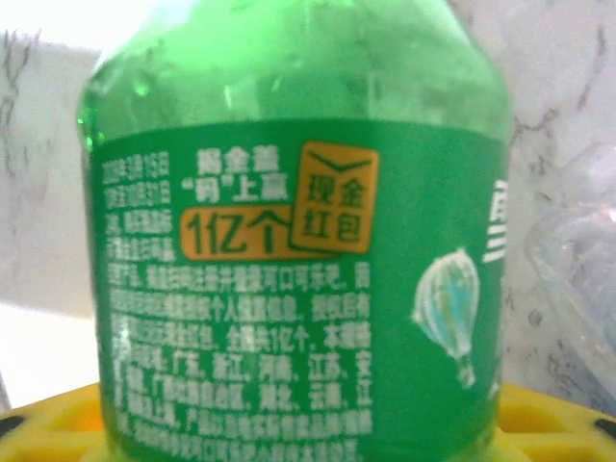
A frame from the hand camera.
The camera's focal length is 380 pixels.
estimated depth of the green bottle seen at <299, 242>: 5.0 cm
lens-to-point at <32, 256> distance: 9.8 cm
the point at <531, 384> depth: 9.5 cm
